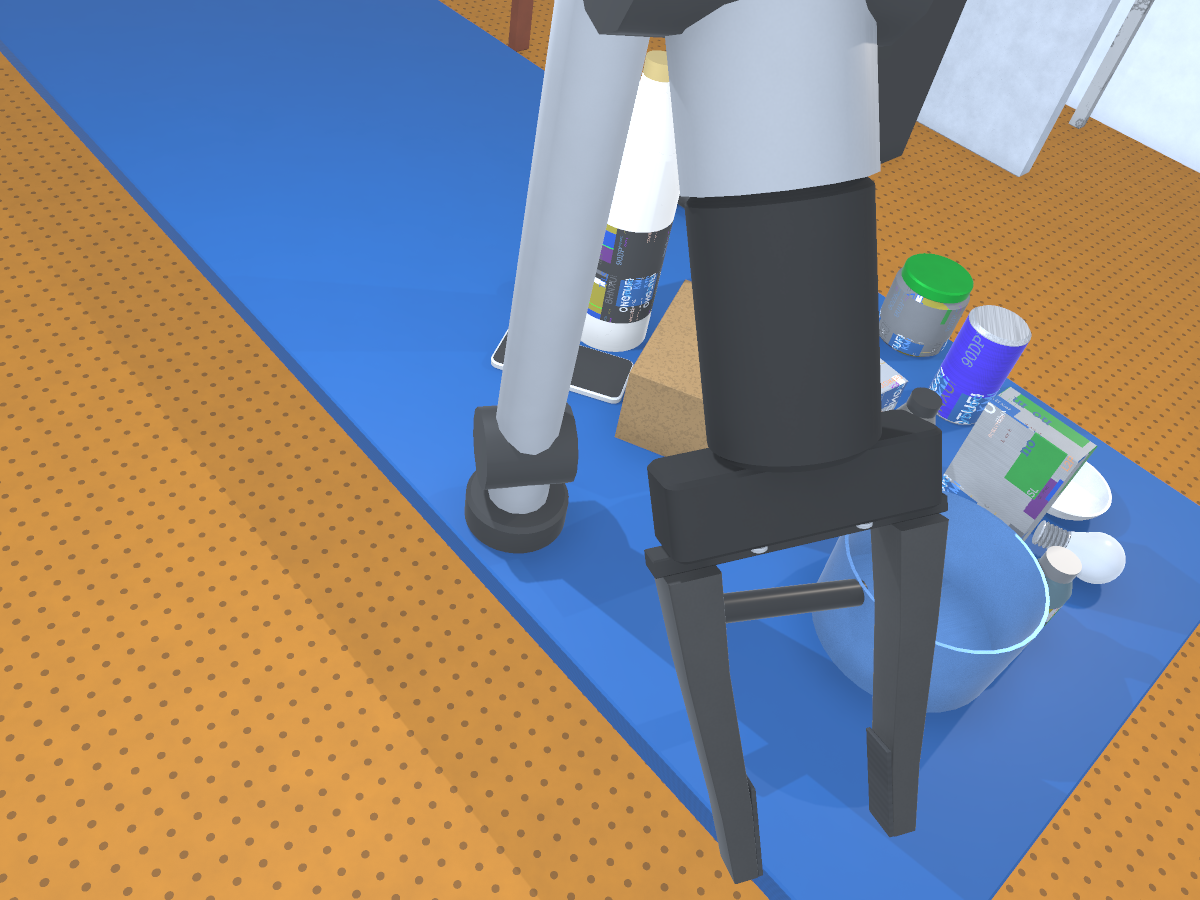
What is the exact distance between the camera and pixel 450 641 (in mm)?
1438

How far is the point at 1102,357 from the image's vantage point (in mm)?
2255

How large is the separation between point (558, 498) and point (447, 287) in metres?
0.36

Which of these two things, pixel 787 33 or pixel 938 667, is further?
pixel 938 667

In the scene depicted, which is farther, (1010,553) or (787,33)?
(1010,553)

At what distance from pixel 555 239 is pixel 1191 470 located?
1945 millimetres

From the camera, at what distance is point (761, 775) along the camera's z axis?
0.71 metres

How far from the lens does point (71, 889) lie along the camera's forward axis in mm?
1122

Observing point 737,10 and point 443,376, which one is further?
point 443,376

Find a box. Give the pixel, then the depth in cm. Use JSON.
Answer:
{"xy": [1016, 461], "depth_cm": 80.4}

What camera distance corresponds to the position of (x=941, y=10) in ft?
8.06

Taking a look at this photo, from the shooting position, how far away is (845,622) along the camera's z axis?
0.76 m

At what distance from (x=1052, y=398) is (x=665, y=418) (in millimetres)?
1555

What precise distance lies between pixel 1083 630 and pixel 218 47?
1.38 metres

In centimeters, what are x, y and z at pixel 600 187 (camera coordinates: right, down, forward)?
(0.0, -15.6, 55.1)

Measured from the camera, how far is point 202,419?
5.496ft

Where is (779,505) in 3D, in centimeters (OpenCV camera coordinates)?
(5.2, 1.6, 26.7)

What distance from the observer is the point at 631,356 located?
1029mm

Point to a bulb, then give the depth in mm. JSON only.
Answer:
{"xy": [1090, 550], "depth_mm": 870}
